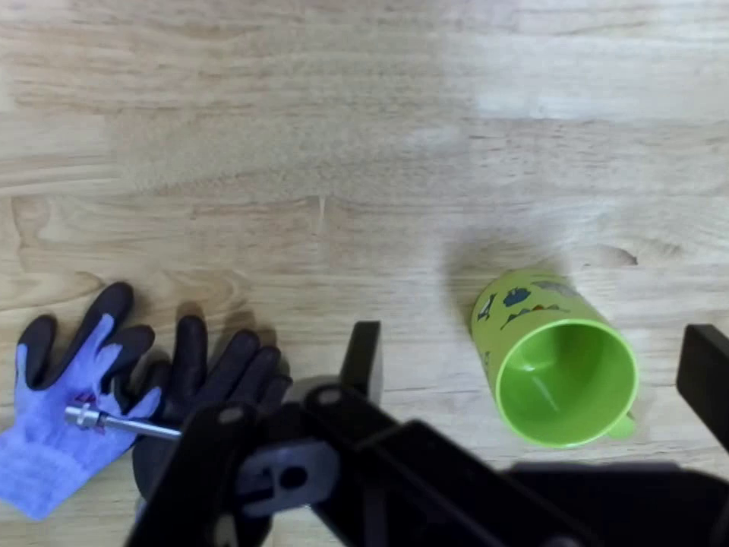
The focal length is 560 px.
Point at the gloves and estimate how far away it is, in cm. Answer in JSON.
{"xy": [55, 447], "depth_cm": 39.0}
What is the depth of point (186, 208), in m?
0.365
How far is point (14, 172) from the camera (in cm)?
34.9
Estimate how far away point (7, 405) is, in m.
0.398
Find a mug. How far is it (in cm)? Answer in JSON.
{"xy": [555, 364], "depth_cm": 40.6}
